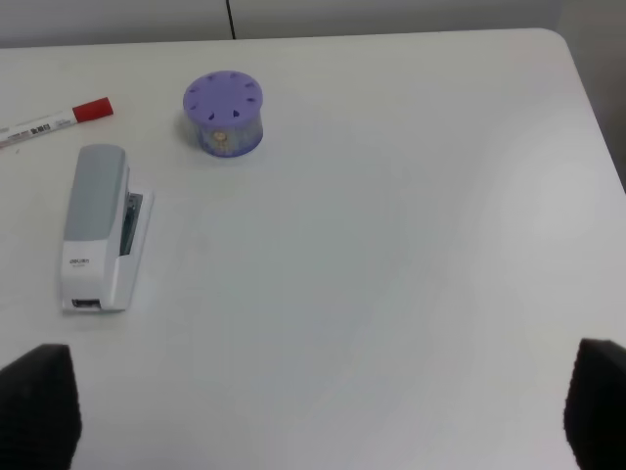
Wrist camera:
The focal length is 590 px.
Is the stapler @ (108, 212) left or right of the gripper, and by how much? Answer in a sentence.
The TCP must translate sideways to align with the stapler @ (108, 212), by 16.4 cm to the left.
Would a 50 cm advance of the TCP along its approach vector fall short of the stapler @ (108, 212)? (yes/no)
No.
